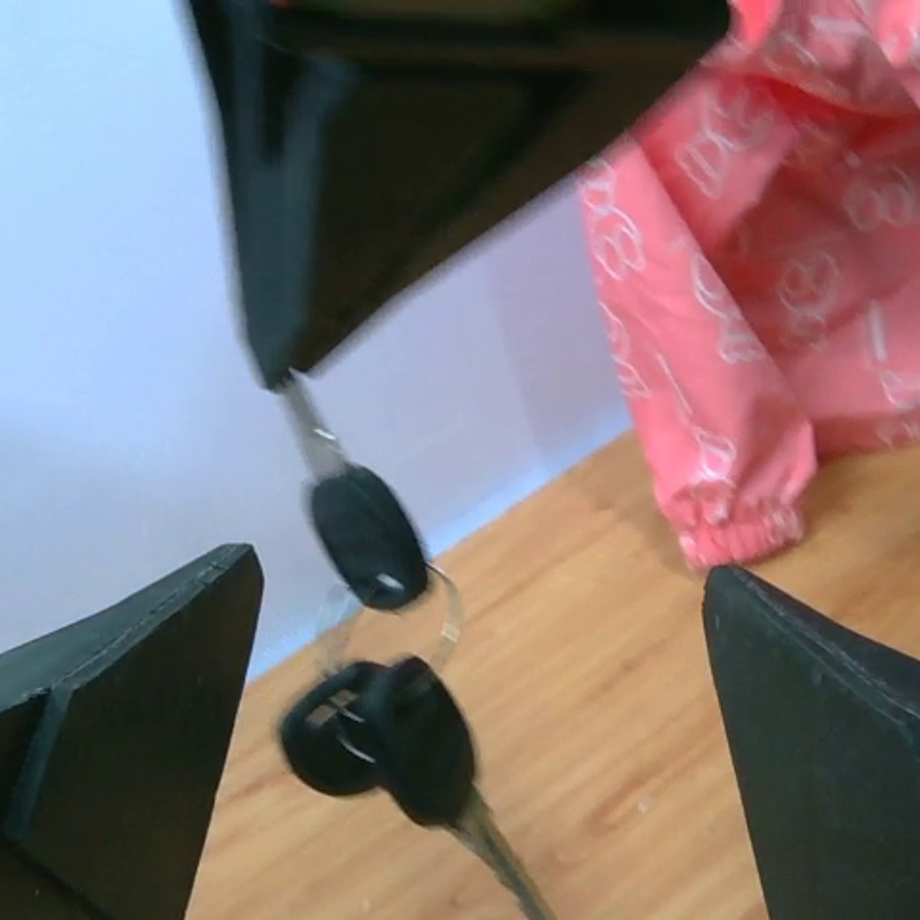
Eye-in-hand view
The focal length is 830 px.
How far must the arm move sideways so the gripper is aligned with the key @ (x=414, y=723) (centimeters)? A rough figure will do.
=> Best guess: 1cm to the left.
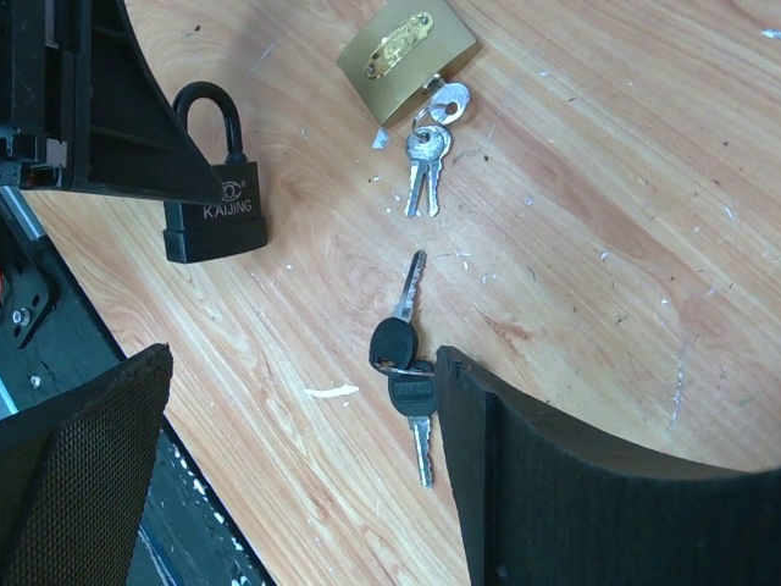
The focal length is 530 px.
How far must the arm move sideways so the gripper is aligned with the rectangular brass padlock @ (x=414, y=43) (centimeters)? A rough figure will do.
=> Best guess: 5cm to the right.
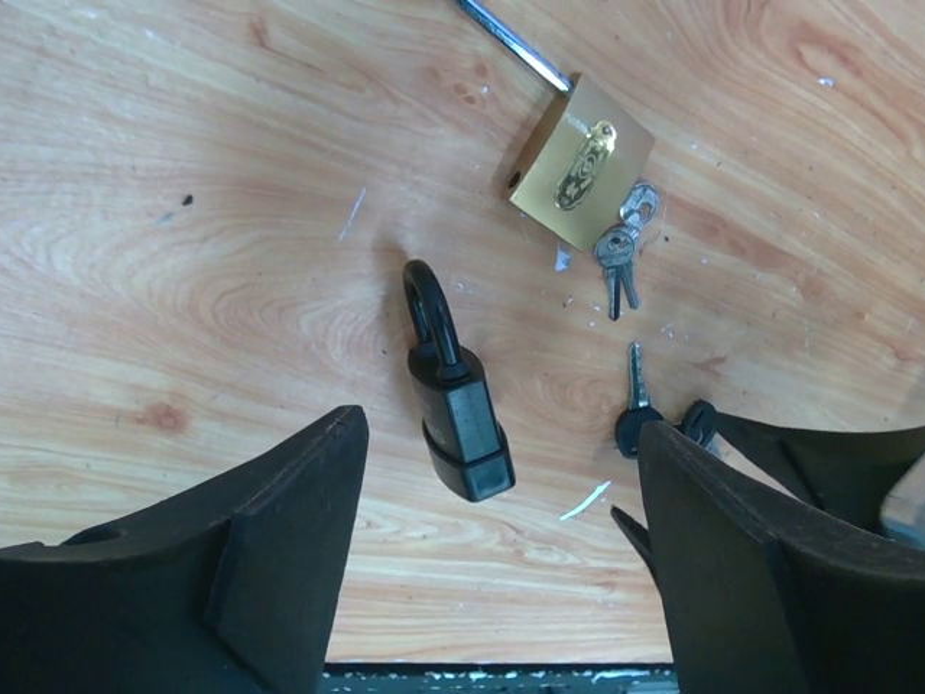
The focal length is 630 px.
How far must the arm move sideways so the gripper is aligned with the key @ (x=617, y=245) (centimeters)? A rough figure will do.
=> Best guess: 5cm to the right.
